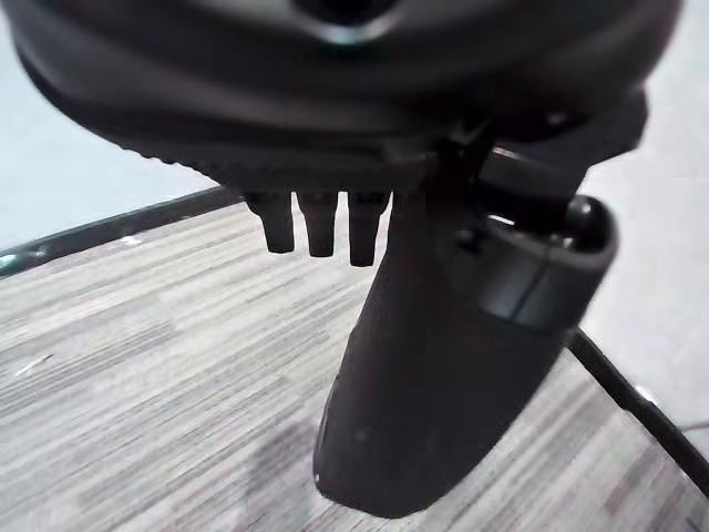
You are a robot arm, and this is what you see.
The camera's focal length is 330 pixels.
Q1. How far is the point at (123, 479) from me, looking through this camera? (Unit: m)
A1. 0.492 m

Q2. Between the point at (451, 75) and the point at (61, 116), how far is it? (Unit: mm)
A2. 666 mm

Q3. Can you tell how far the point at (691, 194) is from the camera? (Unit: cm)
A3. 50.5 cm

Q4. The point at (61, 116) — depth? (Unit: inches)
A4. 19.2 in

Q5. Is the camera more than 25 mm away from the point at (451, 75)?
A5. yes

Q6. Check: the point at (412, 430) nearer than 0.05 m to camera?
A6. no

